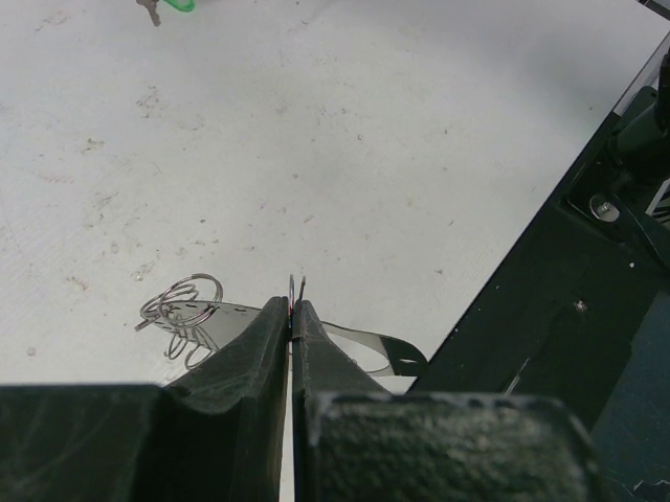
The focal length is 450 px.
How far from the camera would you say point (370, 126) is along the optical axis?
0.45 metres

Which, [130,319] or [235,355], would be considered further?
[130,319]

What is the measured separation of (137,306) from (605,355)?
1.292 feet

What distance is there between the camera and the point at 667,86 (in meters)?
0.38

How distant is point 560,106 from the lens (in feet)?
1.64

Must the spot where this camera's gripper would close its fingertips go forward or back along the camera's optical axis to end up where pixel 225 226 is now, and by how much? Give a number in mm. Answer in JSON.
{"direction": "forward", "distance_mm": 240}

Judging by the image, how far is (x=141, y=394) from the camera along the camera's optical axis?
3.3cm

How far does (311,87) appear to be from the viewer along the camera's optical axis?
0.46 meters

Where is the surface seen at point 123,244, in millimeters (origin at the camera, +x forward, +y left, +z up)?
(369, 178, 6)

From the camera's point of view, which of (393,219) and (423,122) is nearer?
(393,219)

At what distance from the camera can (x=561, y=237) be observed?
1.428 feet

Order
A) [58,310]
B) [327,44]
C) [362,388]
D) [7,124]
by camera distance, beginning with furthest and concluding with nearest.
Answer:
[327,44] → [7,124] → [58,310] → [362,388]

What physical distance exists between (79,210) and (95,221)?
18 millimetres

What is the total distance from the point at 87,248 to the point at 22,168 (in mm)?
100

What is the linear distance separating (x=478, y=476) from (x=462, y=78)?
20.38 inches

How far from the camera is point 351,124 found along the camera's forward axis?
0.45 meters

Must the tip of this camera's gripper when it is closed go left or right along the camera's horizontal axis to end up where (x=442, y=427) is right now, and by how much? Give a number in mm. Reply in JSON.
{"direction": "right", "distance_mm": 22}

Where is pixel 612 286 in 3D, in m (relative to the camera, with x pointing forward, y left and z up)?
(0.423, -0.251, -0.032)

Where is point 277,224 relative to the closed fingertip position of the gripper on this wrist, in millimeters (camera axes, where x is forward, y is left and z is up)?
(249, 36, 42)

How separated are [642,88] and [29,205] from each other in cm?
63.6

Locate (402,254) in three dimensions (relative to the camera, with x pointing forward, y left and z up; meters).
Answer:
(0.406, -0.059, -0.003)

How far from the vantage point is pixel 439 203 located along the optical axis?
43.1 cm

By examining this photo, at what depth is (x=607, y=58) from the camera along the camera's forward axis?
53.7 centimetres

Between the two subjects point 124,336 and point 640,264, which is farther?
point 640,264

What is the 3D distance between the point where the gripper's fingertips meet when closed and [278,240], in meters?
0.25

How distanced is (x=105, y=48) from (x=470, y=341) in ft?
1.46

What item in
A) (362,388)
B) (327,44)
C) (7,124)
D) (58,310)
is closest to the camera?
(362,388)
